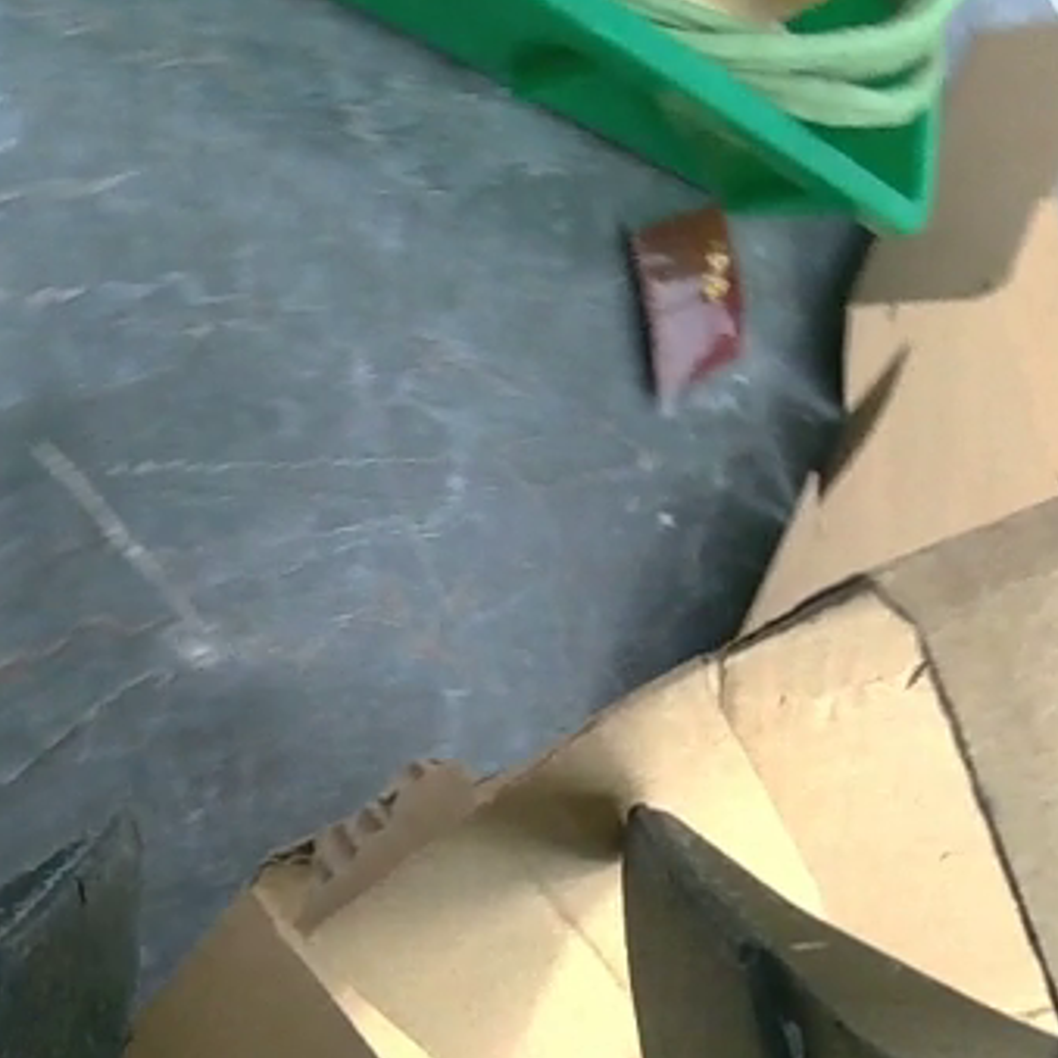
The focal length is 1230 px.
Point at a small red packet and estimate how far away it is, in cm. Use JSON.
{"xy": [685, 263], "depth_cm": 44.1}
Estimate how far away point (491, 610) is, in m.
0.387
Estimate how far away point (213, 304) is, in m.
0.301
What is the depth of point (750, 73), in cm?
35.6
